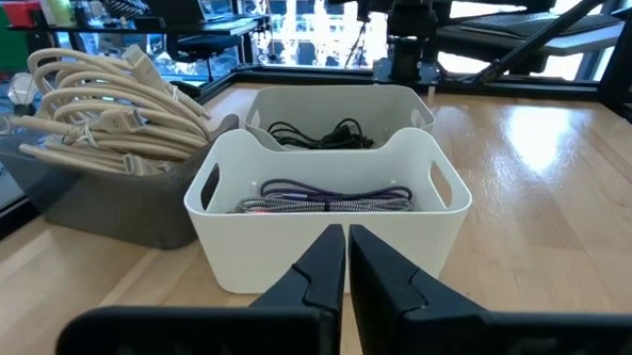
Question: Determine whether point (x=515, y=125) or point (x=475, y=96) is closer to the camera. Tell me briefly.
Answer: That's point (x=515, y=125).

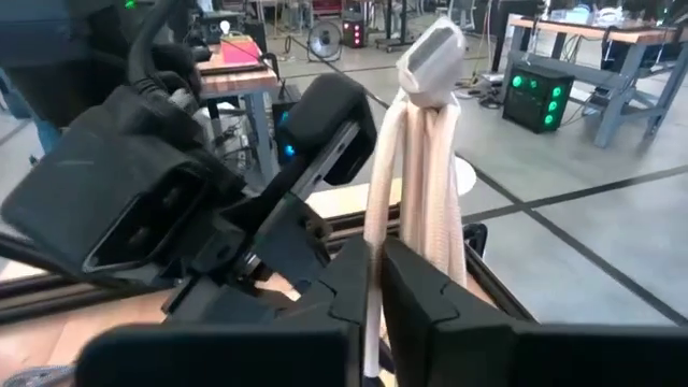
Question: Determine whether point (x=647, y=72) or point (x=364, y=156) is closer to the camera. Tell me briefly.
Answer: That's point (x=364, y=156).

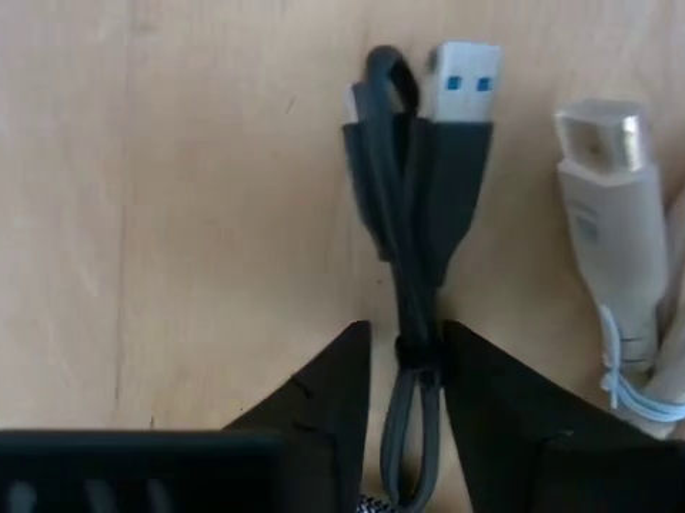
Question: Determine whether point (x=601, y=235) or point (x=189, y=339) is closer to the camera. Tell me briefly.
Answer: That's point (x=601, y=235).

